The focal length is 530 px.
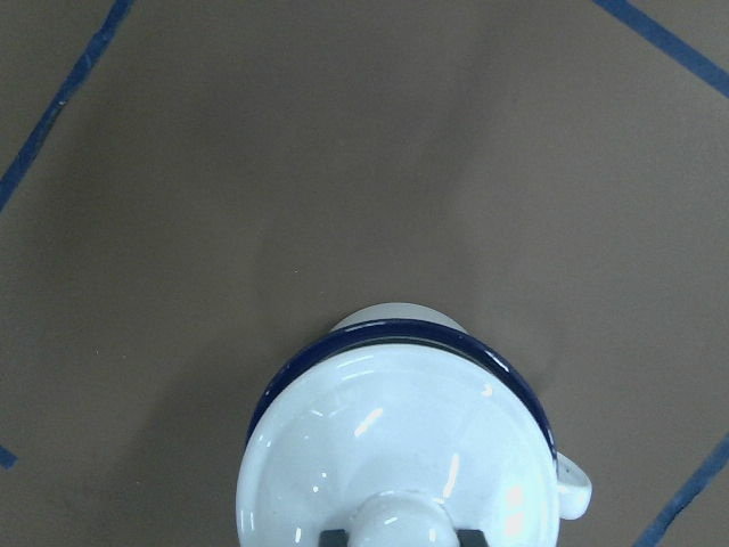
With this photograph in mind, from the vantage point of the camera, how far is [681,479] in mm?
280

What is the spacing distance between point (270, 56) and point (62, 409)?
0.23 m

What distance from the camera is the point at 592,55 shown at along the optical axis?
26.9cm

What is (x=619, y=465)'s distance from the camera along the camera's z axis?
0.28m

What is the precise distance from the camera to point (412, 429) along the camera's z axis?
0.17m

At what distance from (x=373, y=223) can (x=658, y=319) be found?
15.7 centimetres

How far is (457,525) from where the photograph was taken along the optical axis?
0.16m

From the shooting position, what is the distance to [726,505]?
0.914 feet

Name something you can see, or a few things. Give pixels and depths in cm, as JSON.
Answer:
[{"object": "white round lid", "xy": [392, 449], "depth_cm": 16.5}]

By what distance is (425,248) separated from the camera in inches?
11.12

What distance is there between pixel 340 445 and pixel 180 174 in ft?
0.62

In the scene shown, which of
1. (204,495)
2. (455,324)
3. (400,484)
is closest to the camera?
(400,484)

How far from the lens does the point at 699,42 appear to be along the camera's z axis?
0.27 meters

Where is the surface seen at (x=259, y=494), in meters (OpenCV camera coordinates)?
(-0.035, 0.073, 0.176)

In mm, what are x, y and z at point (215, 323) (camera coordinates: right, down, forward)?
(-83, 26, 295)

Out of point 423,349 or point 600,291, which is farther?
point 600,291

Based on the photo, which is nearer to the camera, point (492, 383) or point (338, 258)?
point (492, 383)

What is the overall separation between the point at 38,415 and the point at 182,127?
7.38 inches
